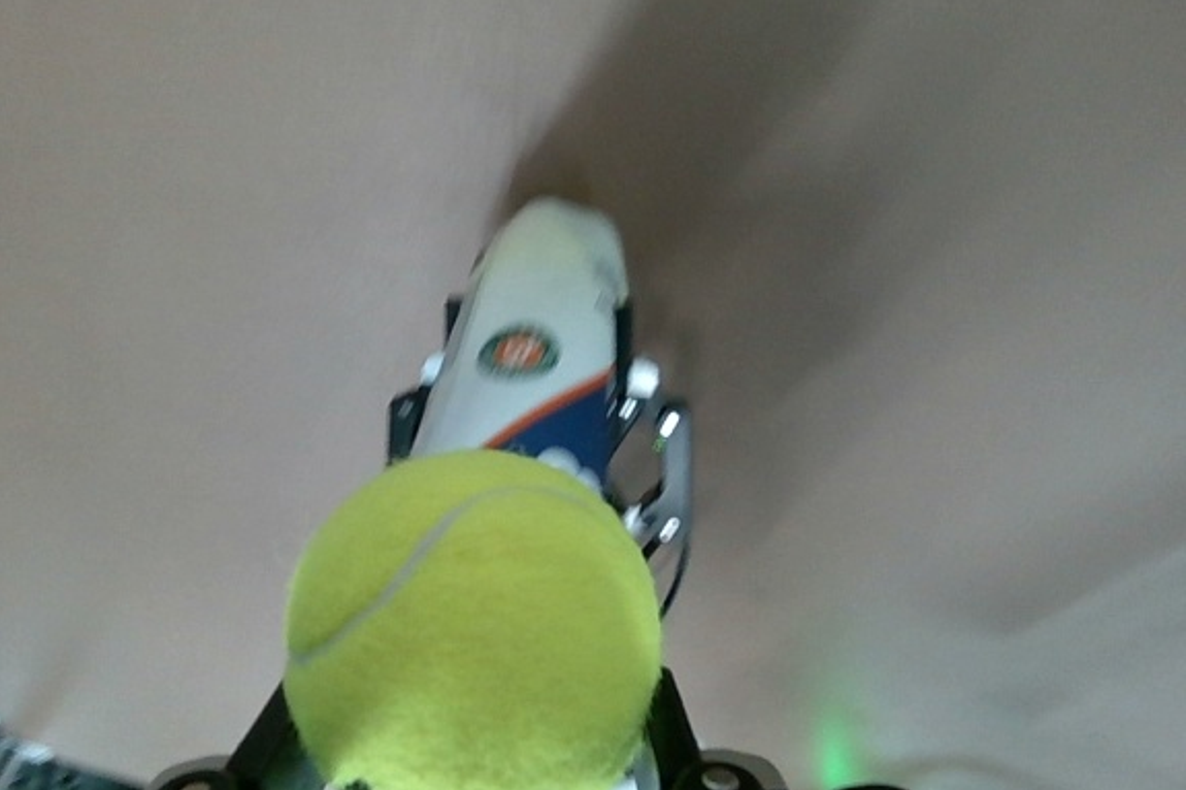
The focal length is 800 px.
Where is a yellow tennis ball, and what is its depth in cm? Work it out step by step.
Location: (473, 675)
Edge pixels: (289, 651), (659, 651)
Size in pixels = 659 − 289 = 370 px
Physical size ≈ 6.1 cm
Distance from the camera = focal length × physical size / size in pixels = 800 × 6.1 / 370 = 13.2 cm
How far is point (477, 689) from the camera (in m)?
0.12
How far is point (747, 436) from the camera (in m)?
0.49
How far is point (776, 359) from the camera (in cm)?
43.9
